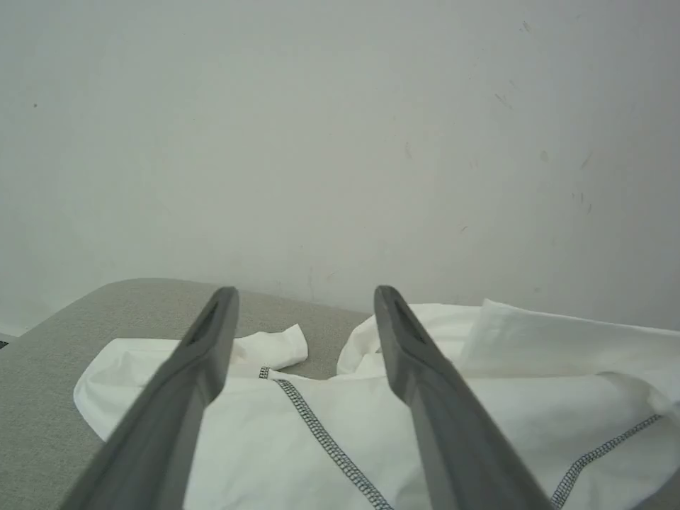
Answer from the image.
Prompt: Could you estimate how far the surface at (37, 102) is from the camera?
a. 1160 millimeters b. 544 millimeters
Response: b

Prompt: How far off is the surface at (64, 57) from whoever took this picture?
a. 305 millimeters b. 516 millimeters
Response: b

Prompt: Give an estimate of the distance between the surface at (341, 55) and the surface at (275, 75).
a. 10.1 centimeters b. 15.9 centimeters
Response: a

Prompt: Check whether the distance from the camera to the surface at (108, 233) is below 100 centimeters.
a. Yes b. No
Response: a

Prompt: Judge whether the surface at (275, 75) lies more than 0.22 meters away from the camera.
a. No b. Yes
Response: b

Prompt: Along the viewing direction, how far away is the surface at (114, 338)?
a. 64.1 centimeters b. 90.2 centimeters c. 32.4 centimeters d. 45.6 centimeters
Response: c

